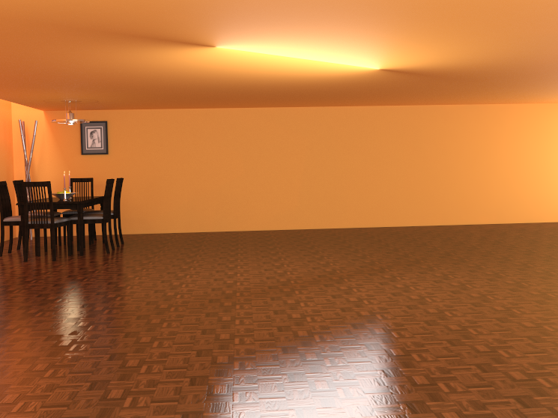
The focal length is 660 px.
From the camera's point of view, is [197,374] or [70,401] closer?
[70,401]

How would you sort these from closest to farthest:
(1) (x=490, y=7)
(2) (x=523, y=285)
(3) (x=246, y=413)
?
1. (3) (x=246, y=413)
2. (1) (x=490, y=7)
3. (2) (x=523, y=285)

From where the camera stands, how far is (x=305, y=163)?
30.5 feet

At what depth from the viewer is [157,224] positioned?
9237mm

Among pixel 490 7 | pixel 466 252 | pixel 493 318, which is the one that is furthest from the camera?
pixel 466 252

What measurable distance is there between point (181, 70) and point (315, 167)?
13.3ft

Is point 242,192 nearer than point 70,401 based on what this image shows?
No

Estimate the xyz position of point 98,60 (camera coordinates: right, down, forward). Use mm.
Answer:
(-1332, -1098, 4900)

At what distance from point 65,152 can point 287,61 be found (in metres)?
4.97

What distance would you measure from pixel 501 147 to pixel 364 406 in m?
7.66

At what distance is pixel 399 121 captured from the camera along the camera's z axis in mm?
9336

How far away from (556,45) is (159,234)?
589 cm

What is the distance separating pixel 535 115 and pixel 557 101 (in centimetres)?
38

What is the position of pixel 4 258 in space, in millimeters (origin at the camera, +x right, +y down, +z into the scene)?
(-2878, 512, 7021)

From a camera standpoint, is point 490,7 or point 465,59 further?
point 465,59

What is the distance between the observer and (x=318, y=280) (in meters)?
5.23

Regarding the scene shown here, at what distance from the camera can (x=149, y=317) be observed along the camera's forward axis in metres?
4.10

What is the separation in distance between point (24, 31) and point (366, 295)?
2.74 metres

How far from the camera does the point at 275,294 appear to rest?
4703 millimetres

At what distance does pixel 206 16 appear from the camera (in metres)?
3.53

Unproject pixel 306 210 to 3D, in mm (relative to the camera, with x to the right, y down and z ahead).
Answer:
(391, 15, 9344)

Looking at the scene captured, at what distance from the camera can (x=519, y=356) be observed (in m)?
3.10

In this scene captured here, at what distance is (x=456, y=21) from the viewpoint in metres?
3.76
